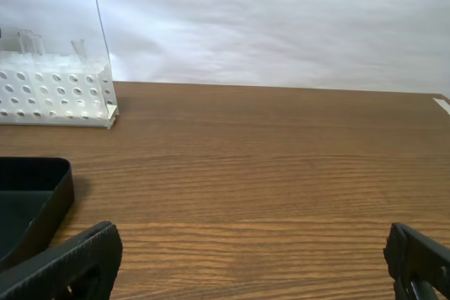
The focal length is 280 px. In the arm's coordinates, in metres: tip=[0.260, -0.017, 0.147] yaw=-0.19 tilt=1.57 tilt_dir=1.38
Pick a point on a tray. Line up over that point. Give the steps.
Tray: pixel (19, 209)
Going straight down, the gripper lands: below the picture
Error right in the picture ≈ -0.241 m
Error up in the picture ≈ 0.122 m
Picture right, in the arm's axes = (cos(yaw), sin(yaw)) = (cos(-0.19), sin(-0.19)) = (0.982, -0.189)
Picture up, in the arm's axes = (-sin(yaw), cos(yaw)) = (0.189, 0.982)
Move = error right × picture right + error up × picture up = -0.241 × (0.982, -0.189) + 0.122 × (0.189, 0.982) = (-0.214, 0.165) m
New position = tip + move = (0.260, -0.017) + (-0.214, 0.165) = (0.046, 0.148) m
Distance to move = √((-0.214)² + 0.165²) = 0.270 m
Lined up already (within 0.02 m)? 0.270 ≥ 0.02, so no
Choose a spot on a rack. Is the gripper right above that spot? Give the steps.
Rack: pixel (48, 95)
Going straight down, the gripper lands: below the picture
Error right in the picture ≈ -0.309 m
Error up in the picture ≈ 0.289 m
Picture right, in the arm's axes = (cos(yaw), sin(yaw)) = (cos(-0.19), sin(-0.19)) = (0.982, -0.189)
Picture up, in the arm's axes = (-sin(yaw), cos(yaw)) = (0.189, 0.982)
Move = error right × picture right + error up × picture up = -0.309 × (0.982, -0.189) + 0.289 × (0.189, 0.982) = (-0.249, 0.342) m
New position = tip + move = (0.260, -0.017) + (-0.249, 0.342) = (0.011, 0.325) m
Distance to move = √((-0.249)² + 0.342²) = 0.423 m
Lined up (within 0.02 m)? 0.423 ≥ 0.02, so no
